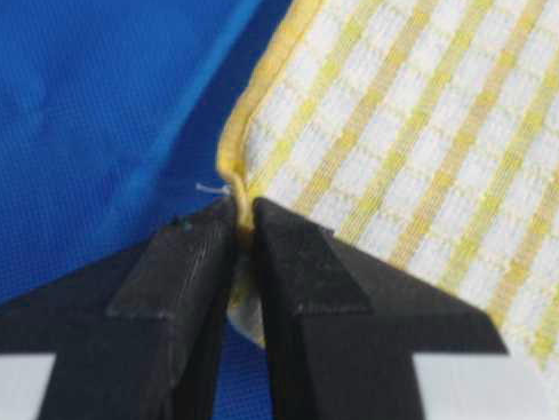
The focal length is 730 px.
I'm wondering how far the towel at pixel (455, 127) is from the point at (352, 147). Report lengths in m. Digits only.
0.029

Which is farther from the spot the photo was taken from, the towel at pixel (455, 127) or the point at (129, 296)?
towel at pixel (455, 127)

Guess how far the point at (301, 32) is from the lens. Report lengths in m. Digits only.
0.193

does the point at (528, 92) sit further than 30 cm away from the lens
No

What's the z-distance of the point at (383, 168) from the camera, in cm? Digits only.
19.1

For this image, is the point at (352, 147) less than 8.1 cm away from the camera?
No

